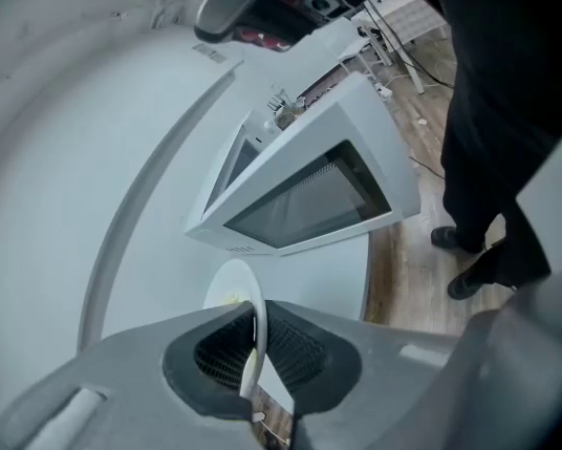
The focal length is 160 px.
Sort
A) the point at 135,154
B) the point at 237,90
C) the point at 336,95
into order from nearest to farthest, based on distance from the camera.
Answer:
the point at 336,95
the point at 135,154
the point at 237,90

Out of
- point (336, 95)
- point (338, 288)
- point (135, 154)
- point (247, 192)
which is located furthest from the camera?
point (135, 154)

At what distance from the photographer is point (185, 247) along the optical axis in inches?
48.69

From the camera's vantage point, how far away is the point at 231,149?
1.394ft

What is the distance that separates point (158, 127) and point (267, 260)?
63.82 inches

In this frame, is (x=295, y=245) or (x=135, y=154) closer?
(x=295, y=245)

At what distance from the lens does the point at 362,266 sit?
0.291 m

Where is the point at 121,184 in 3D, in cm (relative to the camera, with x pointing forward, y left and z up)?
(84.4, 121.9, 32.3)

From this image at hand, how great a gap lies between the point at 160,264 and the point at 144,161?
0.898m

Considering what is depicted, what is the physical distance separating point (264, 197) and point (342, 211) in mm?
129

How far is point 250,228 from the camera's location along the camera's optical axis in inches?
13.12

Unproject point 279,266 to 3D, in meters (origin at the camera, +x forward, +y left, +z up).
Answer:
(0.457, 0.004, -0.123)

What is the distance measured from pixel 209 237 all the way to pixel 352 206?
38.3cm

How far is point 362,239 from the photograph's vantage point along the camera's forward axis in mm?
309

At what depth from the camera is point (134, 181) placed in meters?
0.928

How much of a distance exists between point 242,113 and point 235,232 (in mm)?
2359

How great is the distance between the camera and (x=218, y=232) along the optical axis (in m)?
0.378

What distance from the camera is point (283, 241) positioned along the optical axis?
0.375 meters

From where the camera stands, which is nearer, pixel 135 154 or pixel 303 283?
pixel 303 283

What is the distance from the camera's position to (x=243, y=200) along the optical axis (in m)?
0.255

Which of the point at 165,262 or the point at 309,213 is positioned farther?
the point at 165,262

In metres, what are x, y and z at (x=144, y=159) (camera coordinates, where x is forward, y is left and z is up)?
(0.987, 1.133, 0.558)

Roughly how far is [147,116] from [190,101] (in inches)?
22.30
